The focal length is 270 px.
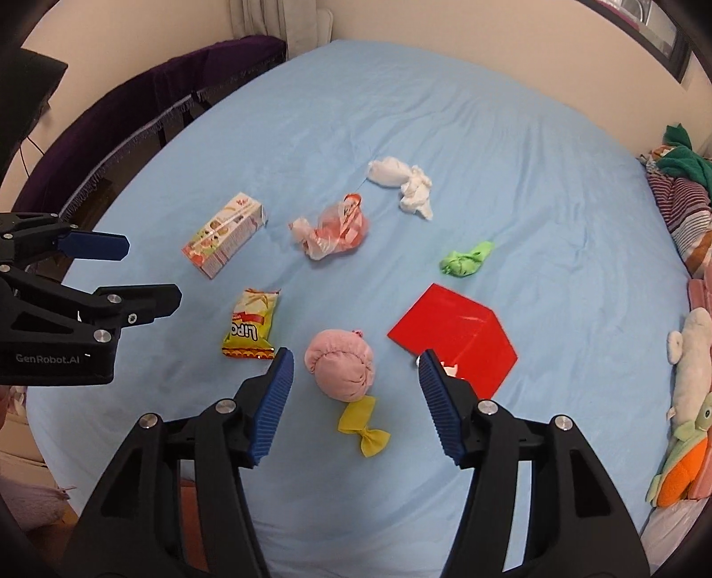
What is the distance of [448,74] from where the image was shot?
2.000ft

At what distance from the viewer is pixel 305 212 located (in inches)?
14.46

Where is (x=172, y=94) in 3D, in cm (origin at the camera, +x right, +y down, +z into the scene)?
(-54.7, -57.4, 52.5)

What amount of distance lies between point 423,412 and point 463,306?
0.400 ft

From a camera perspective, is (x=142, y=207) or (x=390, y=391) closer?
(x=390, y=391)

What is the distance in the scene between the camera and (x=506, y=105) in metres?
0.539

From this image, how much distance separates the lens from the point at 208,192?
39.5 centimetres

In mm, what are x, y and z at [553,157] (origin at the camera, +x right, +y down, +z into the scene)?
(450, -293, 448)

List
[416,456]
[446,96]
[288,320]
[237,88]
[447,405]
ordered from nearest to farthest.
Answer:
[447,405] → [416,456] → [288,320] → [446,96] → [237,88]

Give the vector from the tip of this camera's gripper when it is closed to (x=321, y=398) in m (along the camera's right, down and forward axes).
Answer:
(-0.037, 0.081, 0.139)

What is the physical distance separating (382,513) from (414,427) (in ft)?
0.353

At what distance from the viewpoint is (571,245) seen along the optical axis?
0.348 m

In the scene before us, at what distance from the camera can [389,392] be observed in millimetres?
272

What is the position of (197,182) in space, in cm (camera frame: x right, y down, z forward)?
(-28.4, -18.7, 40.8)

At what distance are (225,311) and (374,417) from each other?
0.213 metres

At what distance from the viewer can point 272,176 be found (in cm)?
40.2

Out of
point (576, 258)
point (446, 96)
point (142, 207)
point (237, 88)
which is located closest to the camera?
point (576, 258)

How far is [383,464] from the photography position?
0.240 metres

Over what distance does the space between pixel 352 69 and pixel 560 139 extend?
0.608 m

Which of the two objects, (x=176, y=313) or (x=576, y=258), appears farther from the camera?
(x=576, y=258)

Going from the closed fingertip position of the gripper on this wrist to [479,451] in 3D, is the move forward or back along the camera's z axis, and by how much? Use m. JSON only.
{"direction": "back", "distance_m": 0.074}

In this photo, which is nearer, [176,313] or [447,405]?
[447,405]

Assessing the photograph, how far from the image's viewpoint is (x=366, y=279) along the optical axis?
1.063ft

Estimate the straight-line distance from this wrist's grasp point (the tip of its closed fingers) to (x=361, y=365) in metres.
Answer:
0.126

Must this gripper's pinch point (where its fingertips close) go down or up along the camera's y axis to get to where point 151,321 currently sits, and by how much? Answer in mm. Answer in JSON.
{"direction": "up", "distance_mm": 20}

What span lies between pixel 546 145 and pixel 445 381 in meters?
0.675

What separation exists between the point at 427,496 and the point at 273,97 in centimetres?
80.9
